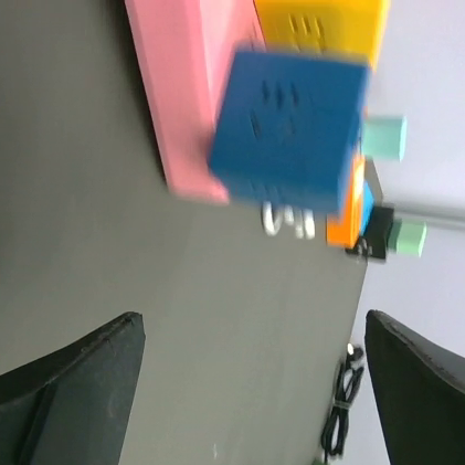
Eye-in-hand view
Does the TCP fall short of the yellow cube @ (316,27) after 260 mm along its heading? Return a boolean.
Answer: False
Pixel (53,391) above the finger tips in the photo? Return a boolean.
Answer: False
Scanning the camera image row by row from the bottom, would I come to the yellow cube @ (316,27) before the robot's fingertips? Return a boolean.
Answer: False
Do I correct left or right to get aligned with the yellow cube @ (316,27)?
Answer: right
